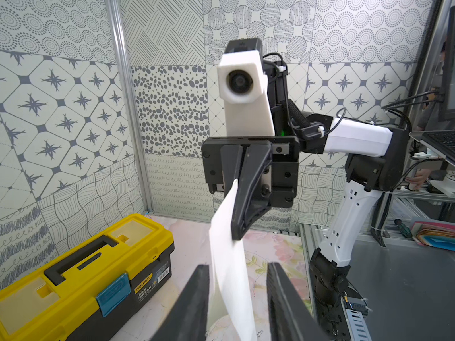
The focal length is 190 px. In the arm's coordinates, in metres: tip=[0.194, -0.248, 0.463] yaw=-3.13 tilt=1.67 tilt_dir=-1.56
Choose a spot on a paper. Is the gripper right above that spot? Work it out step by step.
Paper: at (228, 266)
Spot straight below the gripper: (242, 326)
Offset right in the picture ≈ -0.007 m
Offset up in the picture ≈ 0.018 m
Picture right, in the arm's axes = (cos(yaw), sin(yaw)) = (cos(-3.13), sin(-3.13)) = (-1.000, -0.012)
Picture up, in the arm's axes = (-sin(yaw), cos(yaw)) = (0.012, -1.000)
Move = offset right × picture right + offset up × picture up = -0.007 × (-1.000, -0.012) + 0.018 × (0.012, -1.000) = (0.007, -0.018) m
Goal = tip + move = (0.194, -0.248) + (0.007, -0.018) = (0.201, -0.266) m
Distance to move = √(0.007² + (-0.018)²) = 0.019 m
Lined up (within 0.02 m)? 0.019 < 0.02, so yes
